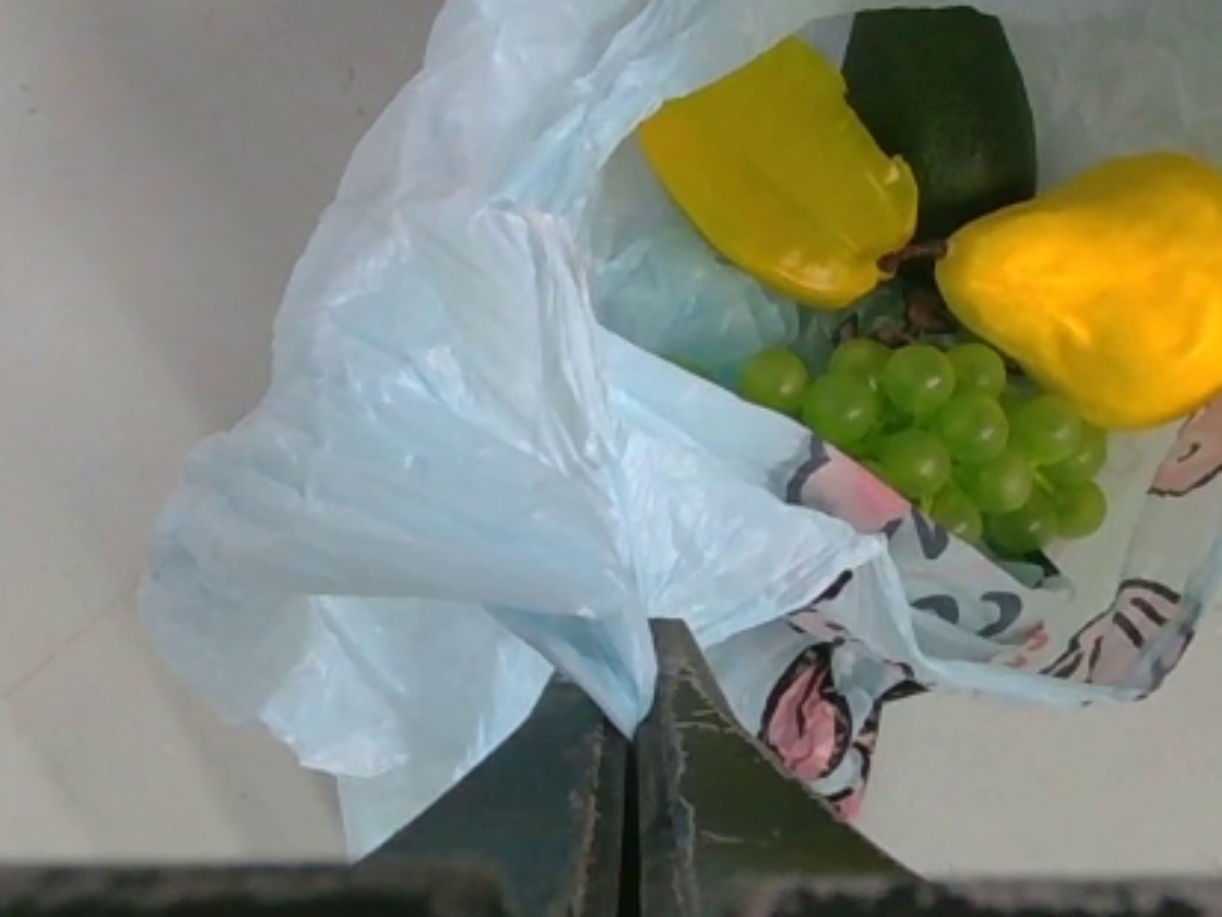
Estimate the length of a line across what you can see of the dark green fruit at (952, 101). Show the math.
Real size: about 4.4 cm
Edges: (874, 137), (1020, 72)
Size in pixels = sqrt((1020 - 874)^2 + (137 - 72)^2) = 160 px
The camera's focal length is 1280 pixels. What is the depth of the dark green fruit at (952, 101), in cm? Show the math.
Depth = focal length * real size / size in pixels = 1280 * 4.4 / 160 = 35.2 cm
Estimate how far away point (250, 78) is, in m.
0.452
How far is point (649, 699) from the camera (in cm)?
11.6
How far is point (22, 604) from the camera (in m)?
0.399
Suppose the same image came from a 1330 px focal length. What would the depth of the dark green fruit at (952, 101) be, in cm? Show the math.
Depth = focal length * real size / size in pixels = 1330 * 4.4 / 160 = 36.6 cm
